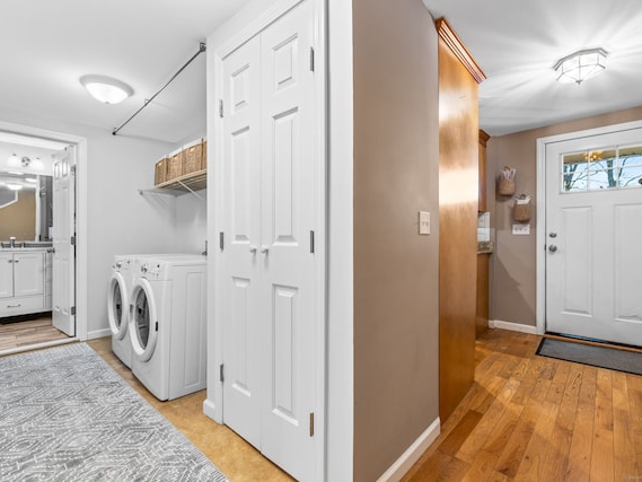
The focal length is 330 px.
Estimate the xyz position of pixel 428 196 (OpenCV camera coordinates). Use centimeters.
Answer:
(56, -23, 172)

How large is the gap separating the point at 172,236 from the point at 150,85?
1.95 meters

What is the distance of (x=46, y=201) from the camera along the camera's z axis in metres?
4.55

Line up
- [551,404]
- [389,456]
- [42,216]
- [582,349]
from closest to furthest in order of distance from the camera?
[389,456]
[551,404]
[582,349]
[42,216]

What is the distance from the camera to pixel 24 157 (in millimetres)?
4417

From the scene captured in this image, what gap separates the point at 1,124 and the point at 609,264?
19.2 feet

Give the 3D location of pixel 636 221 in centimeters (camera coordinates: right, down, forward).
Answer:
(297, -18, 308)

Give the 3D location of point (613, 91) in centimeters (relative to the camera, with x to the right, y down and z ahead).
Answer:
(246, -125, 275)

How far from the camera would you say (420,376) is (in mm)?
1657

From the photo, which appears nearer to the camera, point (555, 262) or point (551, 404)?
point (551, 404)

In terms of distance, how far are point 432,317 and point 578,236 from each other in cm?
264

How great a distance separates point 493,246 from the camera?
12.8 ft

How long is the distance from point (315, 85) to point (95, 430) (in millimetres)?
2154

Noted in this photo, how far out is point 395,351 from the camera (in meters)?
1.47

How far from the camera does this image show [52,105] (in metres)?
2.97

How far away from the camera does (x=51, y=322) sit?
4095mm

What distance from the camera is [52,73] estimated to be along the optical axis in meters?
2.42

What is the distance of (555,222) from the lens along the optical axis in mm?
3511

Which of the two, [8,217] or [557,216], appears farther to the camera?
[8,217]

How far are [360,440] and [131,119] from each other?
3.47 m

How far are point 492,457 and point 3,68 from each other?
3.92 m

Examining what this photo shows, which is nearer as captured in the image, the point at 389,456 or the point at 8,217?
the point at 389,456

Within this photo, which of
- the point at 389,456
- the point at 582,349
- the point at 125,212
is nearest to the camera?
the point at 389,456
